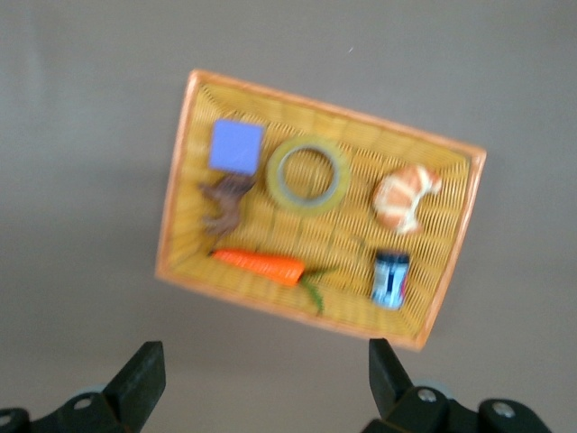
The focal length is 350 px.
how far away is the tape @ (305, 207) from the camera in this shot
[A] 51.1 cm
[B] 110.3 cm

A

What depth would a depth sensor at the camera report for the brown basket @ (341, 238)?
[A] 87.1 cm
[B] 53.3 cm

B

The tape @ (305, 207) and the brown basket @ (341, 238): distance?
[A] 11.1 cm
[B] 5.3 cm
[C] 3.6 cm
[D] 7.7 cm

D

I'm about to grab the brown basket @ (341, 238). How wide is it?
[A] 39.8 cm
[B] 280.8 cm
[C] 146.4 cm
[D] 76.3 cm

A

